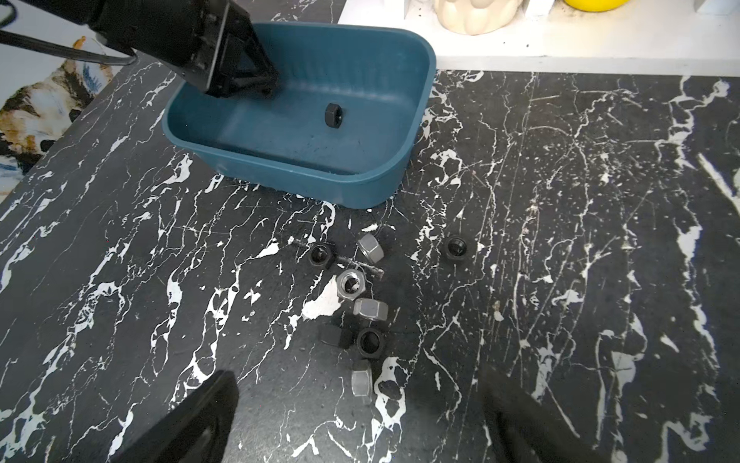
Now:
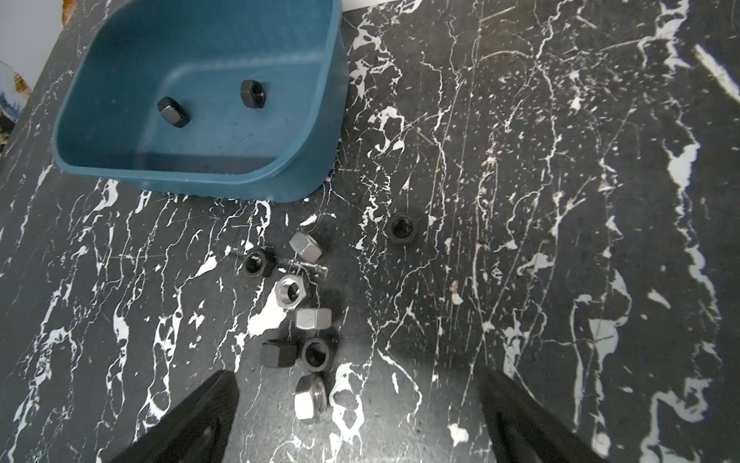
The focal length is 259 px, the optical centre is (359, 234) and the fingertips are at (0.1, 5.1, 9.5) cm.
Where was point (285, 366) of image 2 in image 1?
[342, 348]
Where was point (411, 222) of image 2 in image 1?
[465, 244]
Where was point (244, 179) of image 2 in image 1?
[343, 179]
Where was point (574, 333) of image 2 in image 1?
[598, 361]
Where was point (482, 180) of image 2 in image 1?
[526, 223]
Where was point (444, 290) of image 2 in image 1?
[487, 307]
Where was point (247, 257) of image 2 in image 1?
[312, 248]
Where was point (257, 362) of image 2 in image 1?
[308, 342]
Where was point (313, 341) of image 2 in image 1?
[368, 330]
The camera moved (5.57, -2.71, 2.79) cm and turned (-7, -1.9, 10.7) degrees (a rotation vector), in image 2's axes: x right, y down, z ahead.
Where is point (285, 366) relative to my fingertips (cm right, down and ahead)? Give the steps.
Same point in image 1: (342, 348)
Lens distortion: small
With the camera's turn undone = (342, 348) rotated by (7, 1.9, -10.7) degrees = (369, 312)
Shift in x = 369 - 285 = 84 px
Pixels from centre = 369 - 359 = 10 px
Depth = (focal length * move right - pixels from centre * move ahead) / shift = (259 * 5.57 - 10 * 2.79) / 84 = (1442.63 - 27.9) / 84 = 1414.73 / 84 = 16.8 cm
Right of the camera ≈ -4.8 cm
Down from the camera ≈ 8.0 cm
From the fingertips = (right, down, depth) - fingertips = (-4.8, 8.0, 16.8) - (0.1, 5.1, 9.5) = (-4.9, 2.9, 7.3) cm
Would closing now pinch that exact spot? no
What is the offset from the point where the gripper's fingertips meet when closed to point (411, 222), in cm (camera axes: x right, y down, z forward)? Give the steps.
Same point in image 1: (465, 244)
Lens distortion: small
With the camera's turn undone = (465, 244) rotated by (7, 1.9, -10.7) degrees = (473, 191)
Shift in x = 473 - 411 = 62 px
Pixels from centre = 473 - 359 = 114 px
Depth = (focal length * move right - pixels from centre * move ahead) / shift = (259 * 5.57 - 114 * 2.79) / 62 = (1442.63 - 318.06) / 62 = 1124.57 / 62 = 18.1 cm
Right of the camera = (x - centre x) * depth / focal length = (411 - 359) * 18.1 / 259 = 3.6 cm
Down from the camera = (y - centre y) * depth / focal length = (222 - 234) * 18.1 / 259 = -0.8 cm
From the fingertips = (right, down, depth) - fingertips = (3.6, -0.8, 18.1) - (0.1, 5.1, 9.5) = (3.5, -5.9, 8.6) cm
Would closing now pinch that exact spot? no
